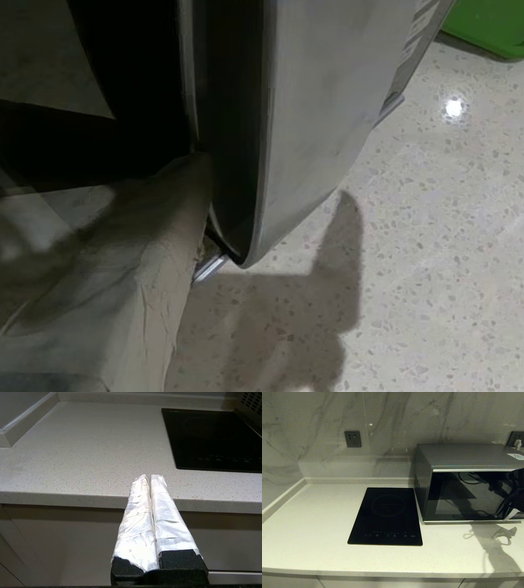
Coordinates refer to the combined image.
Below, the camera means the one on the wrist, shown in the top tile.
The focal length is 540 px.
- More than 60 centimetres between the camera and point [498, 169]? Write 1 for yes and 0 for no.
- 0
- Camera-to-point [410, 370] range? No need to be exact.
- approx. 26 centimetres
- Point [318, 379] closer than 10 centimetres to the lens? Write 1 for yes and 0 for no.
- 0
- Say which is more distant from the camera: point [375, 244] or point [453, 39].
- point [453, 39]
- What is the depth value of point [503, 158]? No need to be exact.
- approx. 31 centimetres
- I want to know how far point [388, 264] is from the camera. No need to be exact.
- approx. 28 centimetres
- How far do you reckon point [503, 158] is from point [318, 379]? No need to be exact.
- approx. 17 centimetres
